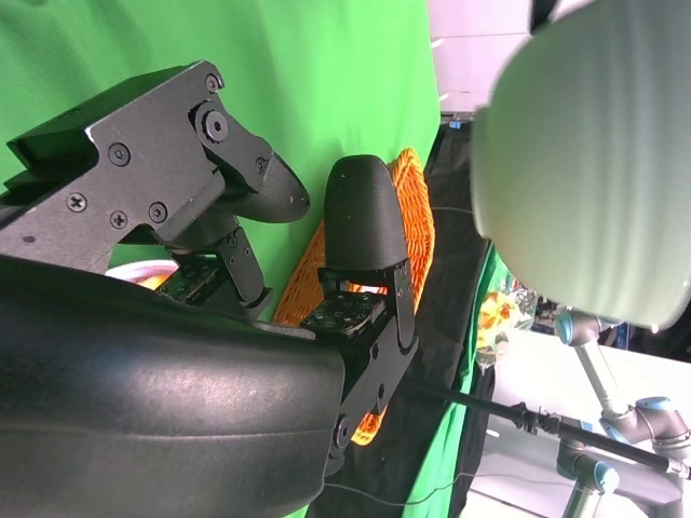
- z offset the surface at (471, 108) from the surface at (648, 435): 1239 mm
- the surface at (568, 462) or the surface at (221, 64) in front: The surface at (221, 64)
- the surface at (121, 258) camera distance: 248 mm
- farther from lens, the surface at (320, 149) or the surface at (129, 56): The surface at (320, 149)
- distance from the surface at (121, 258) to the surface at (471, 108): 2685 mm
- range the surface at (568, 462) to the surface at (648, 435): 354 mm
